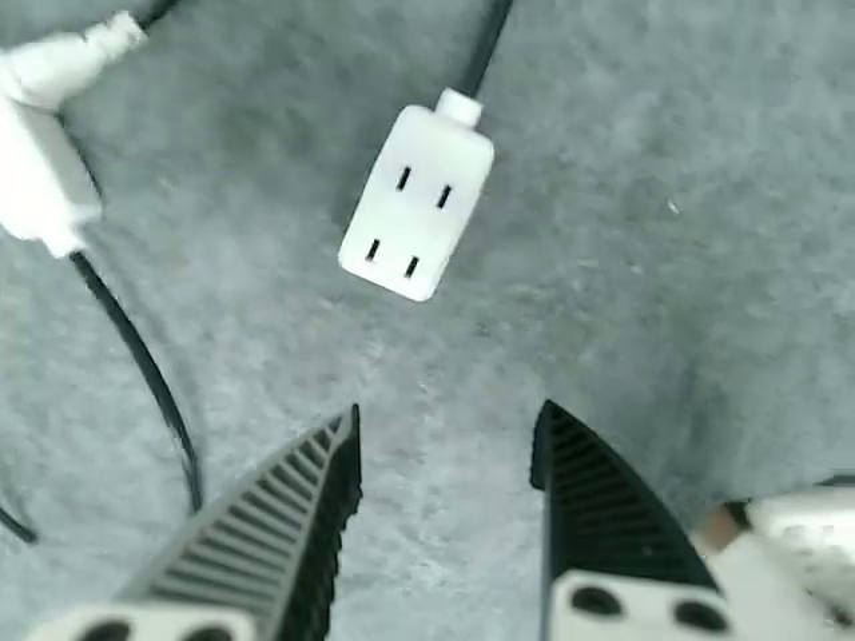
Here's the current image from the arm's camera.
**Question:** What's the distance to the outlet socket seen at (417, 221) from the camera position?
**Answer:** About 6.7 in

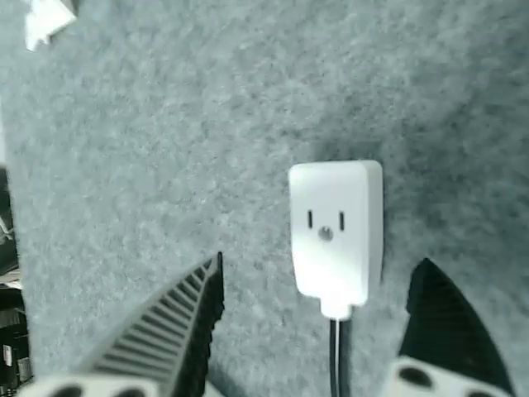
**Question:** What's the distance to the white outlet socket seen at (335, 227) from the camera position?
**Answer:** About 5.4 in

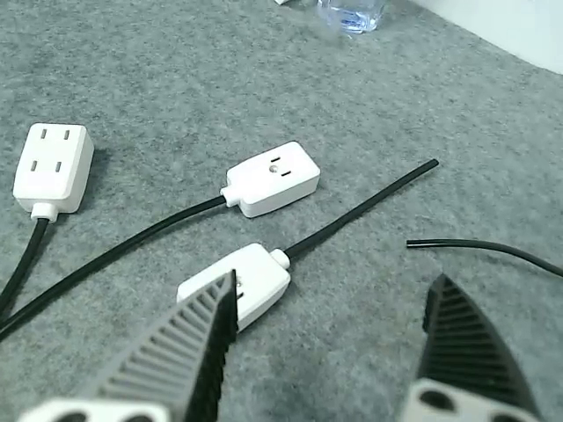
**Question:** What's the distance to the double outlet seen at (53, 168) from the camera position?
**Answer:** About 8.1 in

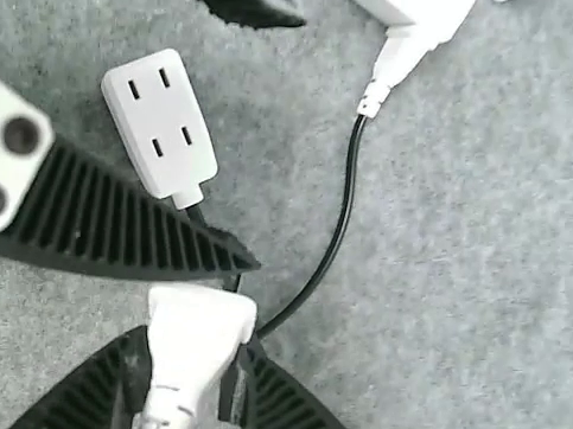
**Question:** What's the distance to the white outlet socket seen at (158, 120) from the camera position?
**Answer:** About 7.7 in

